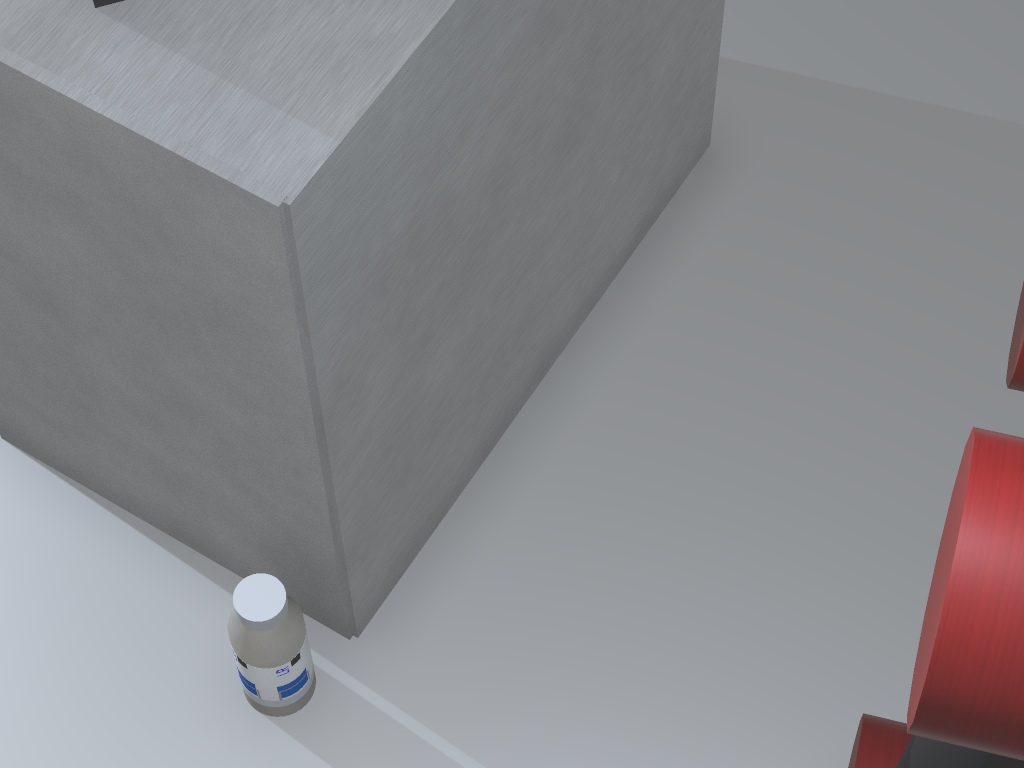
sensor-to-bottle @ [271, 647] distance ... 135 cm
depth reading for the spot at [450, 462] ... 146 cm
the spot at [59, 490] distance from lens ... 151 cm
